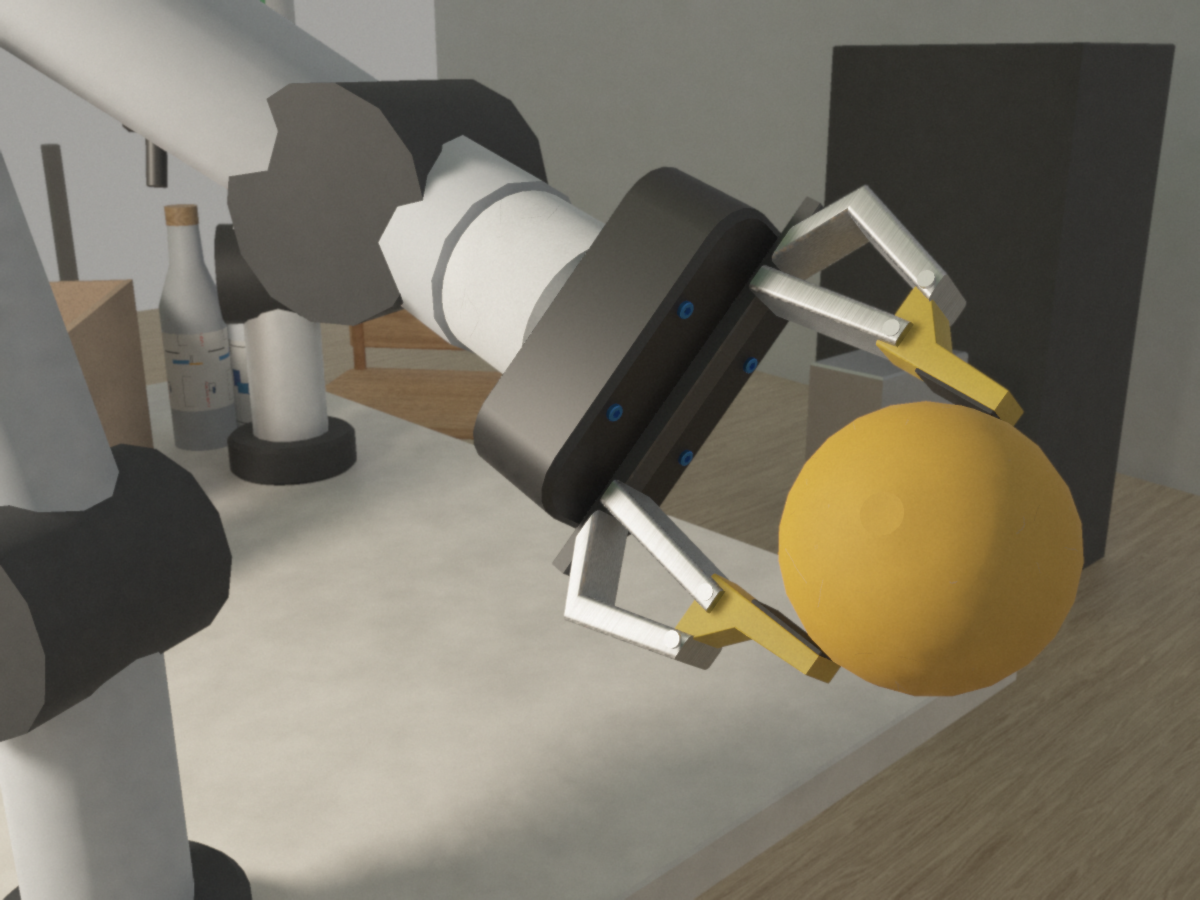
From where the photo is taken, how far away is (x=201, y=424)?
1.148 meters

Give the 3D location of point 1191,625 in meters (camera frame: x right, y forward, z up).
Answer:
(1.234, 2.486, -0.366)

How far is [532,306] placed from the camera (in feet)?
1.133

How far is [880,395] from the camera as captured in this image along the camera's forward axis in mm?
1904

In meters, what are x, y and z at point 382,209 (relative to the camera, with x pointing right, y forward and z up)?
(-0.071, 0.388, 0.078)

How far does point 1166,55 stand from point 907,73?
52.6cm

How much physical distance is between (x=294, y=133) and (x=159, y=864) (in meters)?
0.277

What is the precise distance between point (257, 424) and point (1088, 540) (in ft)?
7.222

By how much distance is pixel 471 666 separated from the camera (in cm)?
74.3

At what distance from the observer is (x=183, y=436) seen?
1154mm

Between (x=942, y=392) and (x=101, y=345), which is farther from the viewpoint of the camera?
(x=101, y=345)

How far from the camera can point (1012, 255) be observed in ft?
7.829

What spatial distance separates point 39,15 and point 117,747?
0.251 meters

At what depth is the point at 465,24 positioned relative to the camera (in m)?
5.730

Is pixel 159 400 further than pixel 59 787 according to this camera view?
Yes

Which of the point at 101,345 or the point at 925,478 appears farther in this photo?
the point at 101,345

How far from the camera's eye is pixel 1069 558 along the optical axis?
0.262m
